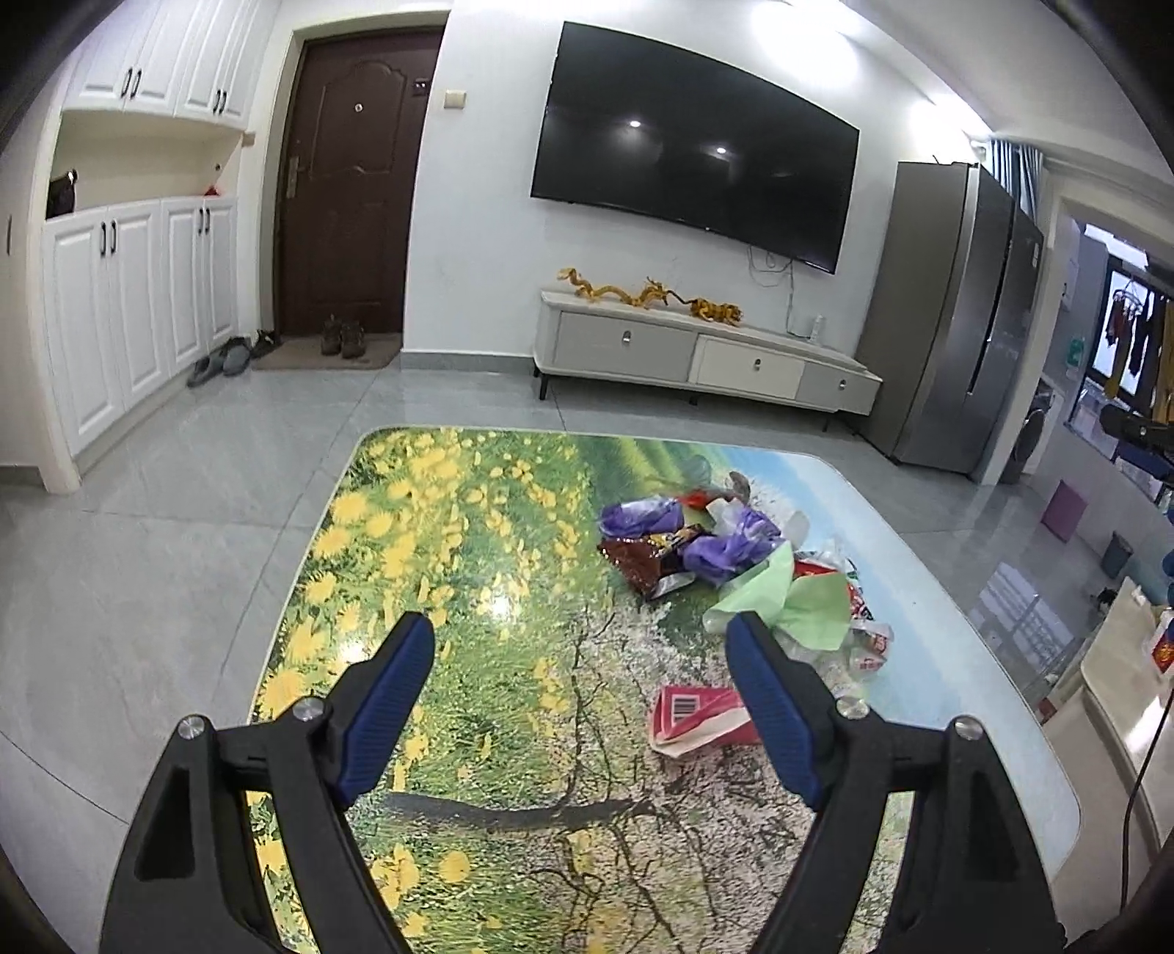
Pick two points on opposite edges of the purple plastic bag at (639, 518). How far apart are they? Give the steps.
Actual span ≈ 6.7 cm
Opposite edges: (598, 525), (682, 511)
Apparent span = sqrt((682 - 598)^2 + (525 - 511)^2) = 85 px
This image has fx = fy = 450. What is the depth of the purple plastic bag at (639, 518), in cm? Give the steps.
Distance from the camera = focal length * actual span / apparent span = 450 * 6.7 / 85 = 35.5 cm
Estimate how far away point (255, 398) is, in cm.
150.4
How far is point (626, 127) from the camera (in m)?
1.412
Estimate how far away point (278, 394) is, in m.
1.565
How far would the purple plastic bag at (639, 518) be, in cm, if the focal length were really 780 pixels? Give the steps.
Distance from the camera = focal length * actual span / apparent span = 780 * 6.7 / 85 = 61.5 cm
